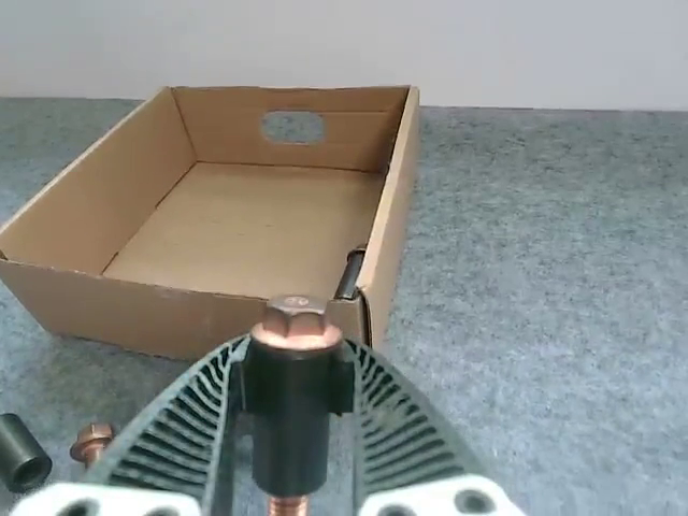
- which is deeper the copper bolt at (297, 321) or the spot at pixel (485, 330)
- the spot at pixel (485, 330)
- does the camera sit more than 400 millimetres from the spot at pixel (184, 237)
Yes or no?
- no
- What distance separates the black sleeve at (289, 420) from the camera?
- 110 millimetres
- Tell me how far into the scene the spot at pixel (425, 366) sits, measured from the camera.
- 237 millimetres
- What is the distance between the camera and the spot at pixel (548, 233)?
- 296 millimetres
- Tell me if the spot at pixel (71, 17) is farther away than the spot at pixel (68, 278). Yes or no?
- yes
- How far is the spot at pixel (618, 382) from me, looking through this camera?
- 219 millimetres
- Work out how far the black sleeve at (289, 420) is from the copper bolt at (297, 321).
- 22 millimetres
